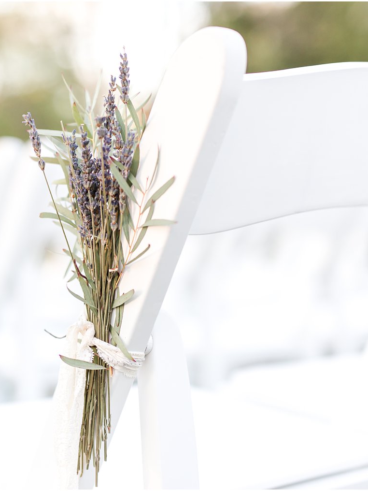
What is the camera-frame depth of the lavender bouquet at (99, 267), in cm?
53.1
